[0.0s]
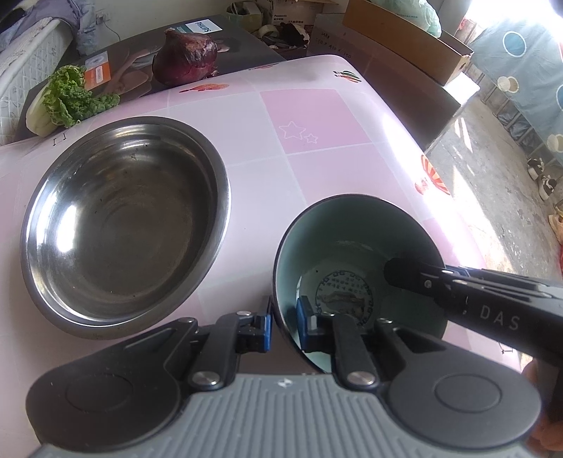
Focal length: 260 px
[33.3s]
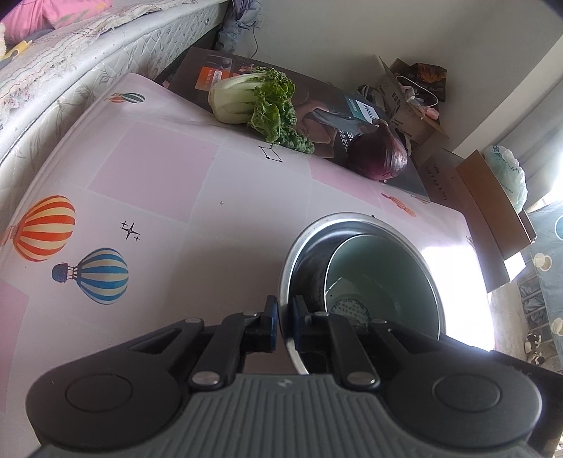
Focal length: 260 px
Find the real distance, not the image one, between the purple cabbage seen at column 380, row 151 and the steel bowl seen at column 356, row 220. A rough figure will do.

24 centimeters.

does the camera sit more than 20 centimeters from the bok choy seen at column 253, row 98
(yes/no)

Yes.

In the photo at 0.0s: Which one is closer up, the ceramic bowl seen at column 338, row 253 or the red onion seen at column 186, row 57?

The ceramic bowl.

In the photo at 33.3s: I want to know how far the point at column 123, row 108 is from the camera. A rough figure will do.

24 centimeters.

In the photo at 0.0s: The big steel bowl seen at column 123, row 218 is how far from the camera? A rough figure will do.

18 centimeters.

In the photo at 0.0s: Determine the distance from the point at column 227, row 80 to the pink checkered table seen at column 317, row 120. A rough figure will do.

13 centimeters.

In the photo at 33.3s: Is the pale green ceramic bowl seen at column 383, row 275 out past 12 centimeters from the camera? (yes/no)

Yes.

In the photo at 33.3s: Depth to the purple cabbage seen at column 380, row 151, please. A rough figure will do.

37 centimeters.

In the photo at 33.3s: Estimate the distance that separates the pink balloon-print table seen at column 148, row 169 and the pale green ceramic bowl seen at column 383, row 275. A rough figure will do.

22 centimeters.

